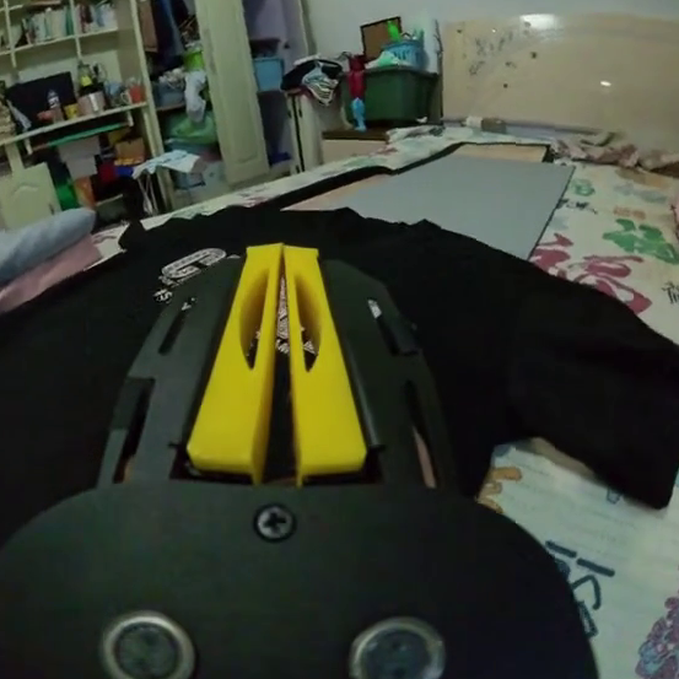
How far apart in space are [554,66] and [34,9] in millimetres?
5239

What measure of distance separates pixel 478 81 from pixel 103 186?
3897 millimetres

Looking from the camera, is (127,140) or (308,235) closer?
(308,235)

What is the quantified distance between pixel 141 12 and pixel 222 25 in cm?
90.8

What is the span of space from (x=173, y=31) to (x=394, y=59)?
7.919ft

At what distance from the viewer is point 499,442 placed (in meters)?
0.314

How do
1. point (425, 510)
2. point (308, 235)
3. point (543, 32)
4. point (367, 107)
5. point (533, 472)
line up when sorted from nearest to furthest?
point (425, 510) < point (533, 472) < point (308, 235) < point (543, 32) < point (367, 107)

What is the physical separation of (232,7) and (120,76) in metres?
1.530

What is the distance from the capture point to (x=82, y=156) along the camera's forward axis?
8.677ft

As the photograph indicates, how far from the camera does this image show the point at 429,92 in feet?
8.195

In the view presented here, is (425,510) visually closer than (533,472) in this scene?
Yes

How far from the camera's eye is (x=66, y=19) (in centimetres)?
184.9

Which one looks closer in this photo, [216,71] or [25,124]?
[25,124]

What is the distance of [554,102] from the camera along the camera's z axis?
1975 millimetres

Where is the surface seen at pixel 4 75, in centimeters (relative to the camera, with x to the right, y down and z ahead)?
(-349.8, -258.9, 173.6)

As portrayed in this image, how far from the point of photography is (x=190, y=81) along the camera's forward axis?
270.5 cm

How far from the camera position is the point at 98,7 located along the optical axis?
1.988 meters

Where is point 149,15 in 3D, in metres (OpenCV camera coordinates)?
(-1.852, -3.208, 2.092)

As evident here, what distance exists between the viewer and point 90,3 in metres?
1.925

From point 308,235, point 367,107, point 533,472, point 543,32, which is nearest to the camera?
point 533,472

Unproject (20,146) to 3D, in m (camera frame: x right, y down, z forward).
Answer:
(-3.051, -1.698, 2.018)

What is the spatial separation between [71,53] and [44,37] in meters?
0.395

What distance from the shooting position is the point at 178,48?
2533mm
